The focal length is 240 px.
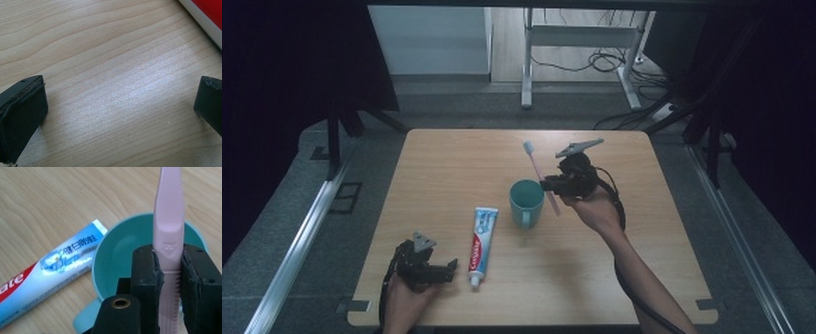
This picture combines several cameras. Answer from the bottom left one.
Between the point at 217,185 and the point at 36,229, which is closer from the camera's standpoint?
the point at 217,185

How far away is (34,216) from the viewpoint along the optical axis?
1.196ft

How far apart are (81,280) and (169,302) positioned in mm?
209

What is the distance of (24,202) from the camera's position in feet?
1.257

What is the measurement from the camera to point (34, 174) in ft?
1.345

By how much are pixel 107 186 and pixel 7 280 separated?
0.607 feet

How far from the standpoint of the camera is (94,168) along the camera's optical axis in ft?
1.260

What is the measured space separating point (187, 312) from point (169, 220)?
0.112ft

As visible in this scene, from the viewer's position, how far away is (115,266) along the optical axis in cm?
21.7

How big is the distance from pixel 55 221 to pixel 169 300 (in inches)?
11.02

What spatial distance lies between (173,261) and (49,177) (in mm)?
351

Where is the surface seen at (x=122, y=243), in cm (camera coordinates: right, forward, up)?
(1.1, 21.0, 0.6)

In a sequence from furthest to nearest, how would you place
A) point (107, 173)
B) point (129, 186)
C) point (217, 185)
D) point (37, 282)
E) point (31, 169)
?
point (31, 169), point (107, 173), point (129, 186), point (217, 185), point (37, 282)

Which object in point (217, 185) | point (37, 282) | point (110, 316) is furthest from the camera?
point (217, 185)

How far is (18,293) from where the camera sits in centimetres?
27.2

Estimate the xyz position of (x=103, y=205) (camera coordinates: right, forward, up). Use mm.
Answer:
(-9, 344, 64)

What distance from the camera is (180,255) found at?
0.300 ft

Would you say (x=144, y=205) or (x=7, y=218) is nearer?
(x=144, y=205)

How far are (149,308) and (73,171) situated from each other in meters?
0.354

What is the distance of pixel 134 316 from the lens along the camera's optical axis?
0.064m

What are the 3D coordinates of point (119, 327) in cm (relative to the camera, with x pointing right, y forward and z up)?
(0.2, 6.1, -1.9)

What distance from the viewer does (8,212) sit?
1.250 ft

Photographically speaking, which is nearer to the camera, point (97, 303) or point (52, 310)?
point (97, 303)
